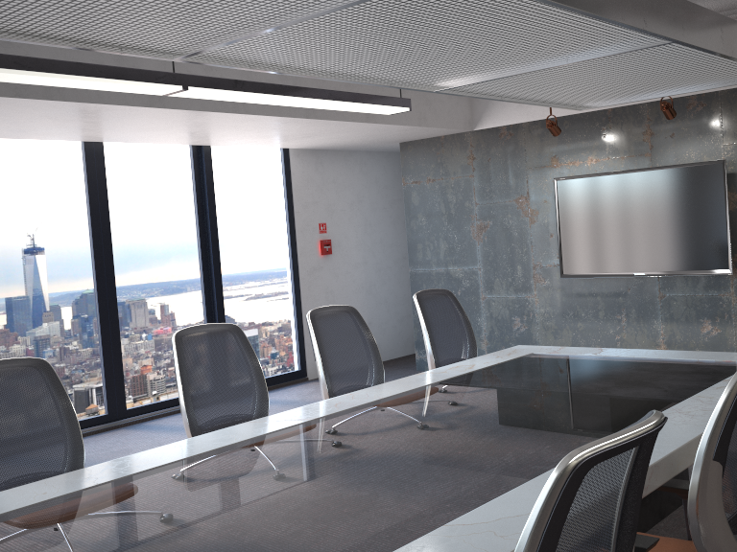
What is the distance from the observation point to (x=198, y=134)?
295 inches

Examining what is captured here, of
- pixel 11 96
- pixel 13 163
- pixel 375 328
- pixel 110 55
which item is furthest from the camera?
pixel 375 328

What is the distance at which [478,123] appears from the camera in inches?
340

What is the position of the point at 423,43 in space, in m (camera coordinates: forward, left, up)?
(3.40, -0.22, 0.94)

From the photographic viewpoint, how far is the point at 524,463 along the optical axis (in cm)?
289

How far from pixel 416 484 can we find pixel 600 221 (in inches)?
213

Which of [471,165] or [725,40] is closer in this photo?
[725,40]

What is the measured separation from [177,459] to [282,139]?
533cm

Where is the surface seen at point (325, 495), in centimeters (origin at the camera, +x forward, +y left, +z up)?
(273, 13, -70)

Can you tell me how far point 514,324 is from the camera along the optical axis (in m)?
8.55

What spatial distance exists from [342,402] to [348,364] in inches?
25.7

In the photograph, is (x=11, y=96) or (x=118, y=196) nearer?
(x=11, y=96)

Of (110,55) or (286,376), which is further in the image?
(286,376)

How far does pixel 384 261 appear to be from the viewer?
10.4m

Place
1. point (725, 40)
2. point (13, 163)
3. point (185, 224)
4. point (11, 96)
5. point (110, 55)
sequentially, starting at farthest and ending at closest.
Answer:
1. point (185, 224)
2. point (13, 163)
3. point (110, 55)
4. point (11, 96)
5. point (725, 40)

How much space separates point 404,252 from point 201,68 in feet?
16.3

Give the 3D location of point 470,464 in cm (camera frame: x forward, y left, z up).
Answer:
(294, -35, -65)

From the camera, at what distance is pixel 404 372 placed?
9447mm

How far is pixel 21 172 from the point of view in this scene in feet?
23.7

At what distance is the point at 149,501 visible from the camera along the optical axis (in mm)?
2839

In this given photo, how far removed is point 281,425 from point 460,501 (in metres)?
1.42

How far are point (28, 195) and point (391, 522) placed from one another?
5.82 m

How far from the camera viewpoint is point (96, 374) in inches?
303
